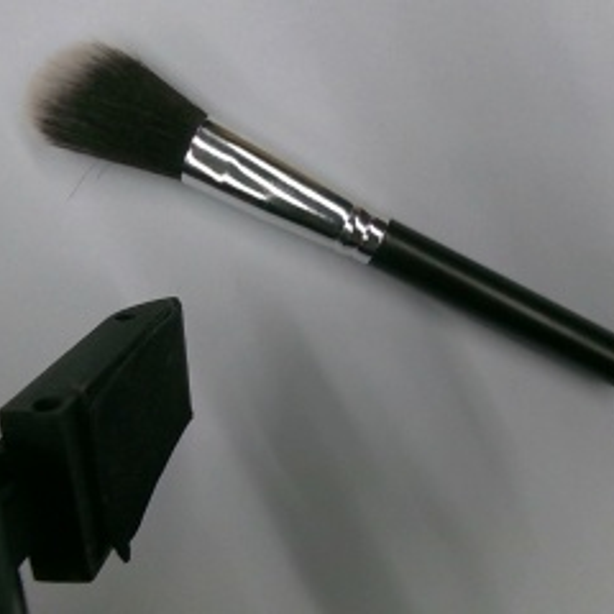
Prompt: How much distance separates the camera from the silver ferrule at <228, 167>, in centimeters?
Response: Roughly 12.1cm from the viewpoint.

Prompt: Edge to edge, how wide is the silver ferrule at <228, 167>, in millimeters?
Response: Roughly 11mm.

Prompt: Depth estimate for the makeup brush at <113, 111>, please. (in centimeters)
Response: The camera is 11.4cm from the makeup brush at <113, 111>.

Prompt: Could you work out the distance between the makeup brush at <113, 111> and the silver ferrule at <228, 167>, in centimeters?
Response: Around 2.5cm, point to point.

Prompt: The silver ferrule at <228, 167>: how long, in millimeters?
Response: I'd guess 46mm.

